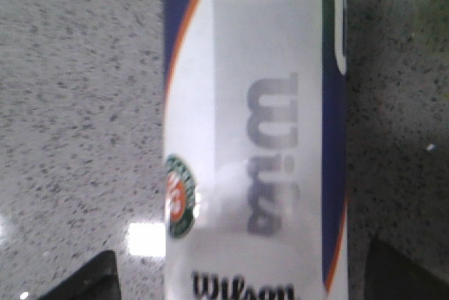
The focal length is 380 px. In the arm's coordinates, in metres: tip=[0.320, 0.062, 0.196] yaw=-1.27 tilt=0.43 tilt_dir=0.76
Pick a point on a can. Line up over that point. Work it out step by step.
Can: pixel (257, 291)
Spot straight below the gripper: (250, 268)
Offset right in the picture ≈ 0.002 m
Offset up in the picture ≈ -0.007 m
Picture right, in the arm's axes = (cos(yaw), sin(yaw)) = (cos(-1.27), sin(-1.27)) = (0.296, -0.955)
Picture up, in the arm's axes = (-sin(yaw), cos(yaw)) = (0.955, 0.296)
Move = offset right · picture right + offset up · picture up = 0.002 · (0.296, -0.955) + (-0.007) · (0.955, 0.296) = (-0.006, -0.004) m
Goal = tip + move = (0.320, 0.062) + (-0.006, -0.004) = (0.314, 0.058) m
Distance to move = √((-0.006)² + (-0.004)²) = 0.007 m
Lined up to begin with (within 0.02 m)? 0.007 < 0.02, so yes
